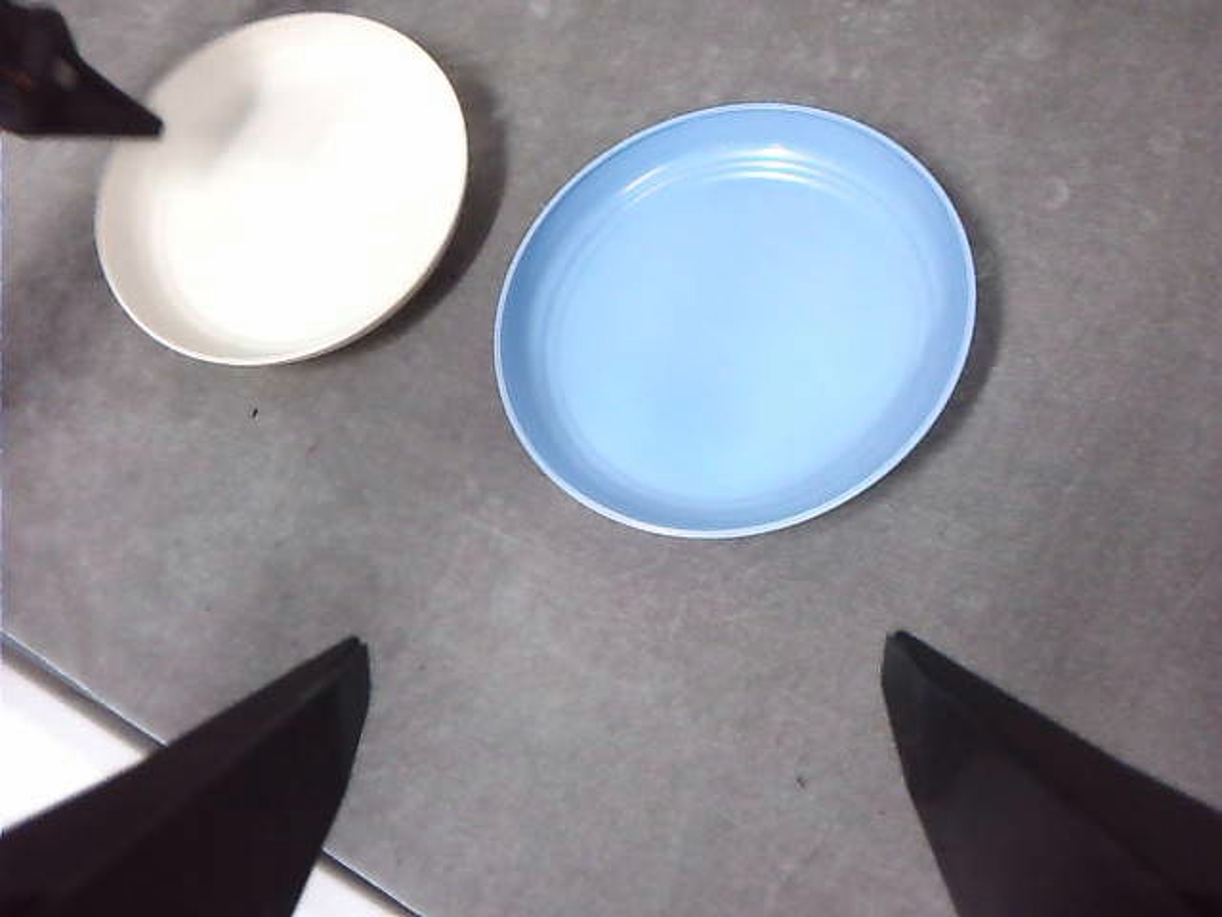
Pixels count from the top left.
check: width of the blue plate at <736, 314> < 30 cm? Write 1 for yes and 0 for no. 1
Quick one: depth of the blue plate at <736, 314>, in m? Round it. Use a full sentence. Relative to the camera, the blue plate at <736, 314> sits at a depth of 0.38 m.
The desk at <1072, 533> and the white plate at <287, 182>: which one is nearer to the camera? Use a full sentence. The nearer to the camera, of the desk at <1072, 533> and the white plate at <287, 182>, is the desk.
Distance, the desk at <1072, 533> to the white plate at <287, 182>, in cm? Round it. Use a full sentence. The distance from the desk at <1072, 533> to the white plate at <287, 182> is 43 cm.
